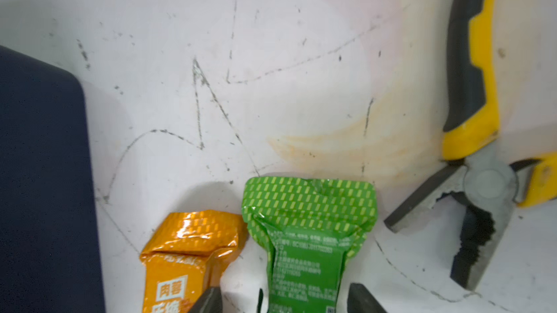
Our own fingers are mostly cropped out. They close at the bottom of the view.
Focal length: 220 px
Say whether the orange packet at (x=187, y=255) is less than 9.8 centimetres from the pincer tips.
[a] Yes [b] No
a
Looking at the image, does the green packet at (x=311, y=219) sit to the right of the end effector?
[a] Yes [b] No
a
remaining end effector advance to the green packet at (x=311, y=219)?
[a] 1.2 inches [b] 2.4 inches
a
